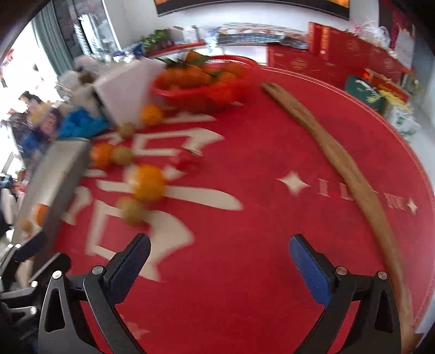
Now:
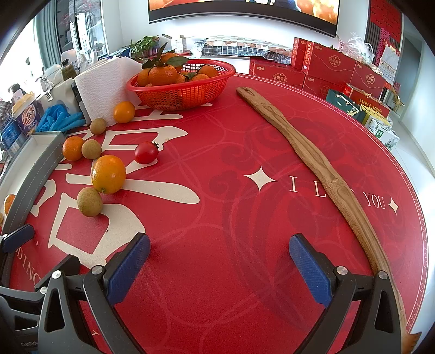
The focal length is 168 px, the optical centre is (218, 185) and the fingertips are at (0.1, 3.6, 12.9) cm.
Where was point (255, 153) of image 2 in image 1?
[287, 156]
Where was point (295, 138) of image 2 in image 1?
[323, 140]
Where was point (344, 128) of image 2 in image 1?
[367, 124]
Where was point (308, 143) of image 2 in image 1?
[336, 144]
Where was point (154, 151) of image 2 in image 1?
[191, 158]
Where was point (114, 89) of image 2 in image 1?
[138, 92]
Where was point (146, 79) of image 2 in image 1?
[171, 81]
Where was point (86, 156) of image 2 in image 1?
[118, 163]
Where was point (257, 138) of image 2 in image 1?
[288, 140]
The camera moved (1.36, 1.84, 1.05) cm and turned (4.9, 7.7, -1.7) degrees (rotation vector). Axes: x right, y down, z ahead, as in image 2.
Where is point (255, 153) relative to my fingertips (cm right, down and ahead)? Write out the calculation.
Match in image 1: (287, 156)
Lens distortion: small
With the camera's turn undone = (287, 156) rotated by (-4.9, -7.7, 1.7) degrees = (262, 173)
Shift in y = 173 - 153 = 20 px
Pixels from centre = 173 - 185 = -12 px
Depth = (focal length * move down - pixels from centre * move ahead) / shift = (168 * 1.84 - (-12) * 1.05) / 20 = (309.12 - (-12.6)) / 20 = 321.72 / 20 = 16.1 cm
Right of the camera = (x - centre x) * depth / focal length = (255 - 218) * 16.1 / 168 = 3.5 cm
Down from the camera = (y - centre y) * depth / focal length = (153 - 185) * 16.1 / 168 = -3.1 cm
Offset = (right, down, depth) - fingertips = (3.5, -3.1, 16.1) - (0.1, 3.6, 12.9) = (3.4, -6.7, 3.2) cm
Would the fingertips close on that exact spot? no
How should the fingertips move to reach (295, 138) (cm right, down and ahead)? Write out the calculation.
Match in image 1: (323, 140)
Lens distortion: too large to triangulate
Depth by eye ≈ 16.9 cm
Right of the camera ≈ 8.6 cm
Down from the camera ≈ -5.3 cm
Offset = (right, down, depth) - fingertips = (8.6, -5.3, 16.9) - (0.1, 3.6, 12.9) = (8.5, -8.9, 4.0) cm
Would the fingertips close on that exact spot? no
